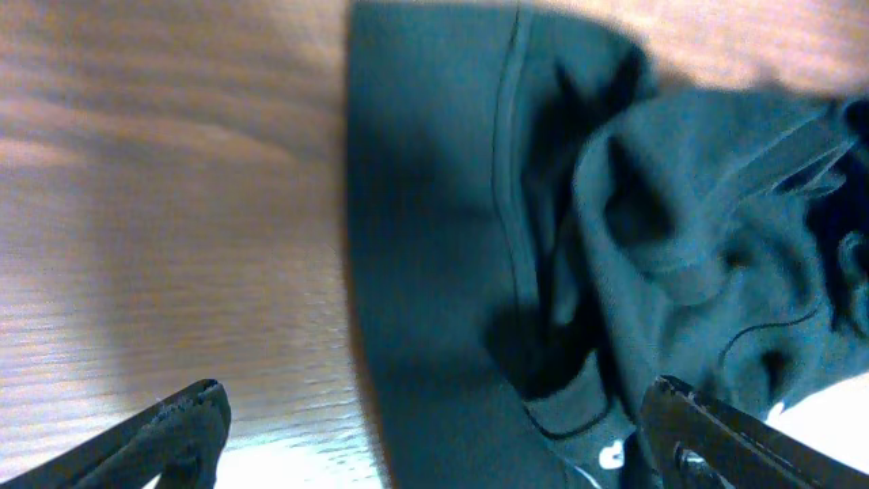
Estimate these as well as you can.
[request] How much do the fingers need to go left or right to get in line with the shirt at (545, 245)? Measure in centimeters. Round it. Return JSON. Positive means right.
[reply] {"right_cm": 4}
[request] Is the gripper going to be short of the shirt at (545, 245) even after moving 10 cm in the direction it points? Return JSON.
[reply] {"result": false}
